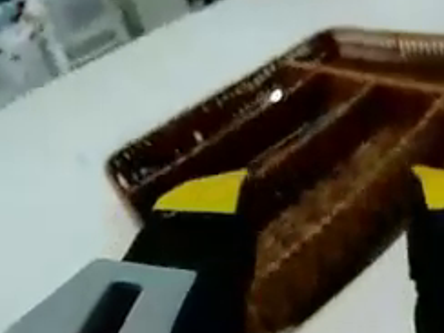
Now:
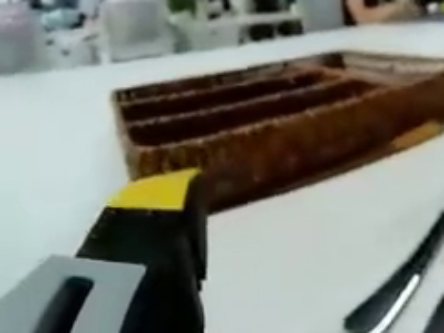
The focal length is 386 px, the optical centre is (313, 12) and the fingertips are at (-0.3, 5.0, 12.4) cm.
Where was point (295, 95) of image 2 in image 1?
[323, 130]
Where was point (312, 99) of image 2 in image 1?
[345, 135]
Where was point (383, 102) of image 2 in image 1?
[430, 127]
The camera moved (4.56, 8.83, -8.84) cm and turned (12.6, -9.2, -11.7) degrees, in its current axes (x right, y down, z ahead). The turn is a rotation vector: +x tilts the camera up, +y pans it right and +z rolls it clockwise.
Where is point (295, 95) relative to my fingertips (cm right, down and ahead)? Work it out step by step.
Same point in image 1: (323, 130)
Lens distortion: small
With the camera's turn undone = (323, 130) rotated by (-12.6, 9.2, 11.7) degrees = (353, 239)
Parallax in y = 239 - 95 = 144 px
Pixels from centre = 239 - 12 = 227 px
Depth = (focal length * move down - pixels from centre * move ahead) / parallax = (386 * 8.83 - 227 * (-8.84)) / 144 = (3408.38 - (-2006.68)) / 144 = 5415.06 / 144 = 37.6 cm
Right of the camera ≈ -1.8 cm
Down from the camera ≈ 8.3 cm
Offset = (right, down, depth) - fingertips = (-1.8, 8.3, 37.6) - (-0.3, 5.0, 12.4) = (-1.5, 3.3, 25.2) cm
Between the fingers? no
